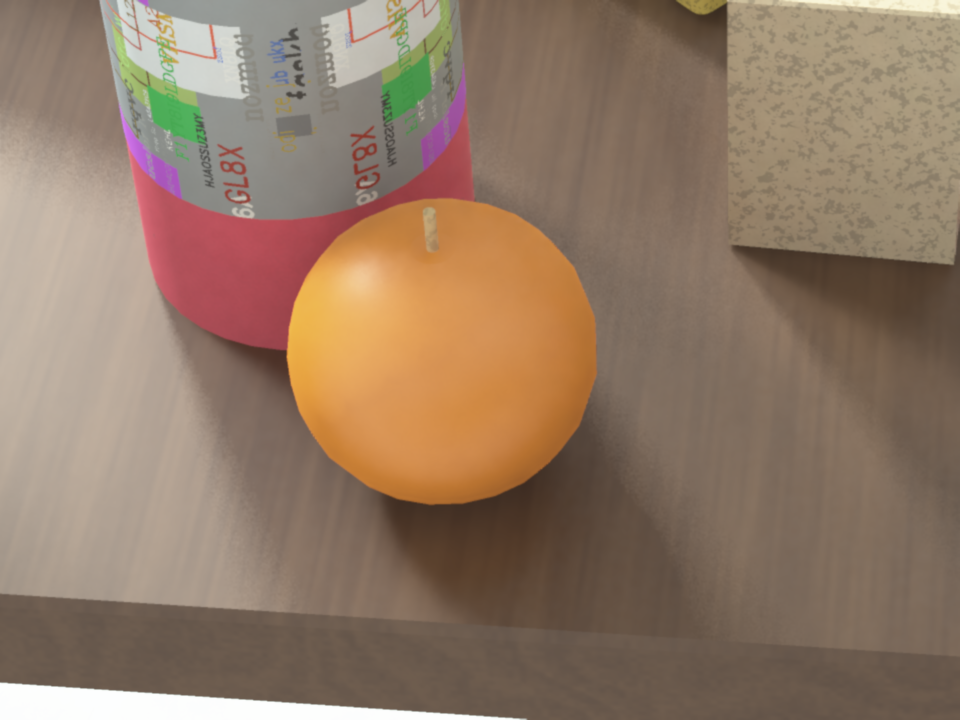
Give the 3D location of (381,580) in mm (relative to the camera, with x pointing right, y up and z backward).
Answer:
(-20, -46, -656)

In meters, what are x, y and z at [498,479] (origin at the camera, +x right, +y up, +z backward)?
(0.004, -0.024, -0.645)

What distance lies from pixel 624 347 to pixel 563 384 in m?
0.061

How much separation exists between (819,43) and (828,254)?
0.205 ft

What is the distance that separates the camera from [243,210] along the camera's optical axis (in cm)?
67.5

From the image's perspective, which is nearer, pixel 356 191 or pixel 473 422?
pixel 473 422

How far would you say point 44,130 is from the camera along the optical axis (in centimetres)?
76.1

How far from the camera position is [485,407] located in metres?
0.631

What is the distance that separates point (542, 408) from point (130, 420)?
0.342 feet

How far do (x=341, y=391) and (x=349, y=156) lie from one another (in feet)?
0.189

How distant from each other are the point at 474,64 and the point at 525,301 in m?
0.146

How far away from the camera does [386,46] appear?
0.652m

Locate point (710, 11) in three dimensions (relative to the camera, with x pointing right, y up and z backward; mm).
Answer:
(56, 85, -773)

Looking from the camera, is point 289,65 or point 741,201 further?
point 741,201

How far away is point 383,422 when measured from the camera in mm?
633

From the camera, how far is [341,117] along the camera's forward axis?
65.8 centimetres

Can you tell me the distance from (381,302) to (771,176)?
0.112 metres

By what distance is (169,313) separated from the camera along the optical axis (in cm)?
71.5

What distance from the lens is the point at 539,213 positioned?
28.74 inches

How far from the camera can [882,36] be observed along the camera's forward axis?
666mm

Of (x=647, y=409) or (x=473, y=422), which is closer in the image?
(x=473, y=422)
